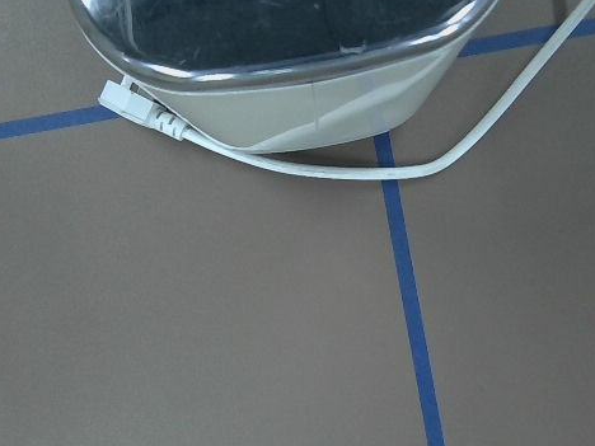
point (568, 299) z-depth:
356 mm
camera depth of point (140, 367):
372 mm
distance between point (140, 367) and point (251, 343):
71 mm
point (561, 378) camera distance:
356 mm
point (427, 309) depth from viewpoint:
361 mm
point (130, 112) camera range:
348 mm
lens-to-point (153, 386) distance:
371 mm
